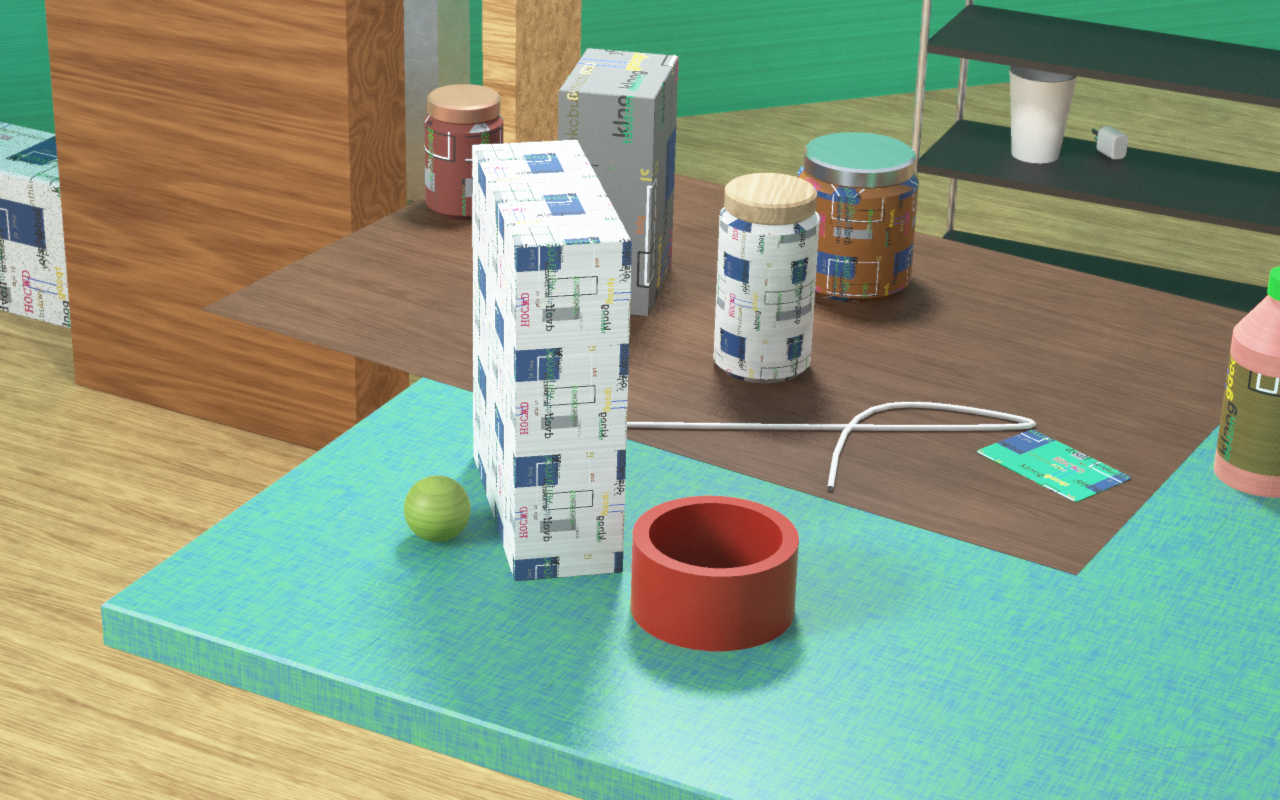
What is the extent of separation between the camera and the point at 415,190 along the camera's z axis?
4242mm

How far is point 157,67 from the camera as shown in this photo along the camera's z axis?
3.289m

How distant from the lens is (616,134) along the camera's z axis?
1.749m

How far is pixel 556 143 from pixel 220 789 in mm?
1378

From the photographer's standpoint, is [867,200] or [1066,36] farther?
[1066,36]

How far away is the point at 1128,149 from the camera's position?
3194 mm

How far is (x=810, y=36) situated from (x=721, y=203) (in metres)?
2.762

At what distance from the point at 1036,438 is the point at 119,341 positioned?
211.4cm

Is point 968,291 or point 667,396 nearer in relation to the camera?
point 667,396

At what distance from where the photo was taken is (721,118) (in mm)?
4679

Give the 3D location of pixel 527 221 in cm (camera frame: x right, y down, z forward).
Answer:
(-6.3, -10.0, 140.1)

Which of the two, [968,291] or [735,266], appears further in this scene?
[968,291]

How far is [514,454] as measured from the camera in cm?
142.7

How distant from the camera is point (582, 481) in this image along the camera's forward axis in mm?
1441

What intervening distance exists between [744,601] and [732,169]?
3.098m

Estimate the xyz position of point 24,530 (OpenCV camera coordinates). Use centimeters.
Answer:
(-78.5, 16.7, 320.1)

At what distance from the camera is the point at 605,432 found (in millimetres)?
1430
